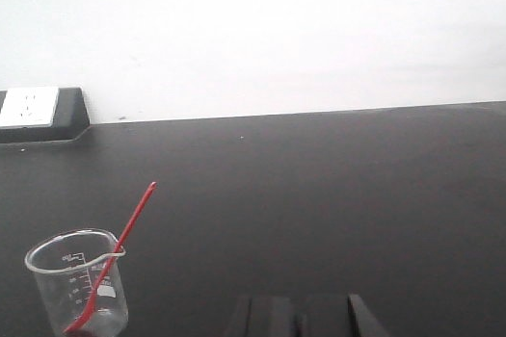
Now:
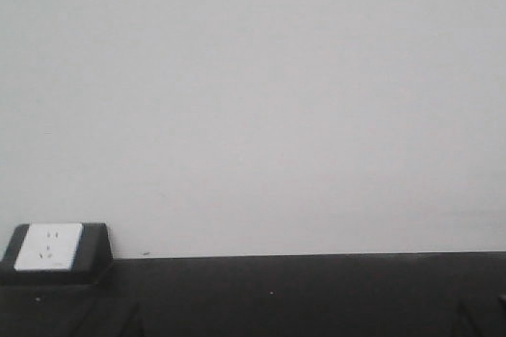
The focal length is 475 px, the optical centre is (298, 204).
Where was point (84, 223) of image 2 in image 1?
[60, 88]
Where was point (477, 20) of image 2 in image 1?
out of view
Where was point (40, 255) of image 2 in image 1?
[21, 114]
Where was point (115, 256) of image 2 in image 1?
[92, 121]
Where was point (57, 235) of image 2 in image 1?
[34, 97]
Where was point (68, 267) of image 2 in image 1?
[48, 122]
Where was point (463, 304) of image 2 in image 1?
on the gripper
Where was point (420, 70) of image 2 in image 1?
out of view
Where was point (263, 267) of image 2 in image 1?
[233, 122]
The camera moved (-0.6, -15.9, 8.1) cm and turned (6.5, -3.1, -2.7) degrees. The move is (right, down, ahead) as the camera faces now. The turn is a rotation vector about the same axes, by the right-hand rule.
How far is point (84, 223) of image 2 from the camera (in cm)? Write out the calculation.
Match in image 1: (60, 88)
Lens distortion: small
Without the rotation = (60, 88) rotated by (-6.5, 3.1, 2.7) degrees = (100, 136)
Disparity in y = 136 − 223 = -87 px
Pixels from centre = 136 − 204 = -68 px
Depth = (focal length × move down − pixels from centre × move ahead) / disparity = (475 × (-15.9) − (-68) × 8.1) / (-87) = (-7552.5 − (-550.8)) / (-87) = -7001.7 / (-87) = 80.5 cm
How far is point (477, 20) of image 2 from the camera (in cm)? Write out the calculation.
Match in image 1: out of view, so can't triangulate
Depth ≈ 71.5 cm
